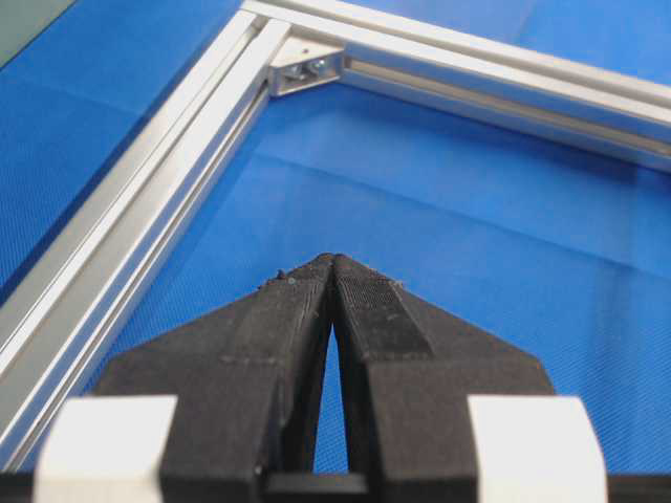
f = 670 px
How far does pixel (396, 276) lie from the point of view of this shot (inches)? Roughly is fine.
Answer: 11
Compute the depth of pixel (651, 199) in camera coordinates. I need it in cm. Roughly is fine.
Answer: 32
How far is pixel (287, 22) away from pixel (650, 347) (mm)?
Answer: 238
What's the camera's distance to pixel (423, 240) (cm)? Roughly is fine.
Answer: 29
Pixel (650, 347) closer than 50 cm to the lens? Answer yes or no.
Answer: Yes.
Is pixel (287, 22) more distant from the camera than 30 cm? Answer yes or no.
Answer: Yes.
